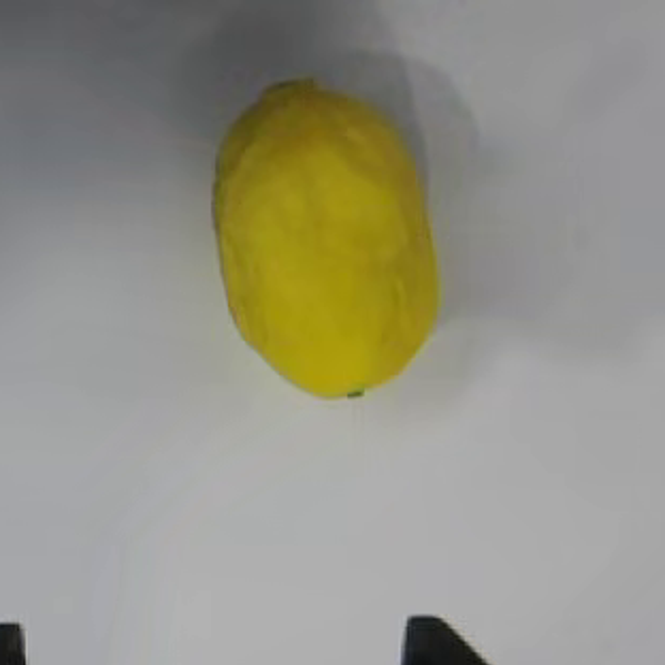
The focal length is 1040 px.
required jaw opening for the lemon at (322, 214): 1.9 inches
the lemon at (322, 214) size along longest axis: 2.9 inches
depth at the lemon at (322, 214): 8.7 inches
